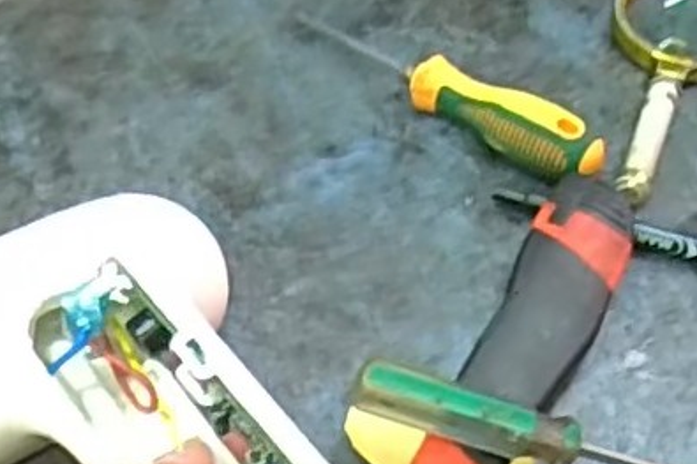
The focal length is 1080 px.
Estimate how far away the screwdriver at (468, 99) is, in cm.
46.8
